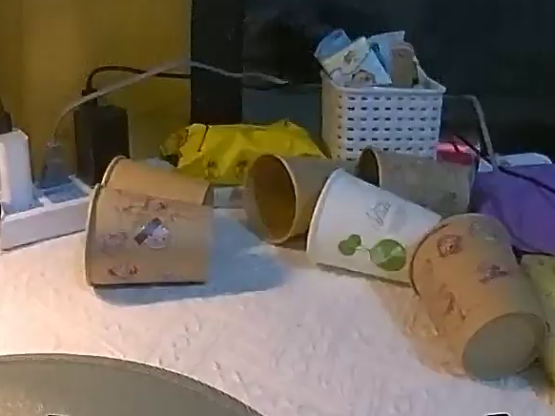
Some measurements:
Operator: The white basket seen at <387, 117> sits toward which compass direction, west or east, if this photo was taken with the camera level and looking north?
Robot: east
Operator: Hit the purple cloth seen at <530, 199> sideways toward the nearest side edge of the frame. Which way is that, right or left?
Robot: right
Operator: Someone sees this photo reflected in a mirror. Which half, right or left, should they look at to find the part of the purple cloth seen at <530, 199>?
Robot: left
